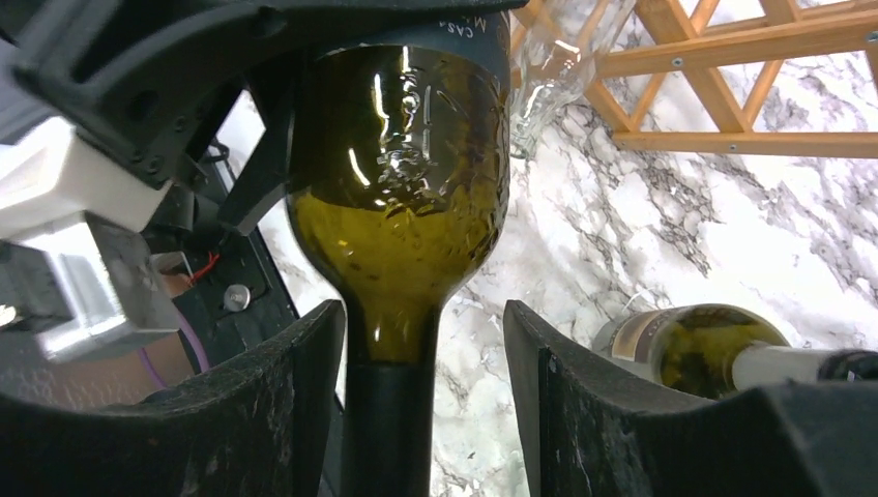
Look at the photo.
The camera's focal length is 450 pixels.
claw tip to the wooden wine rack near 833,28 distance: 0.271 m.
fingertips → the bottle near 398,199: 0.042 m.
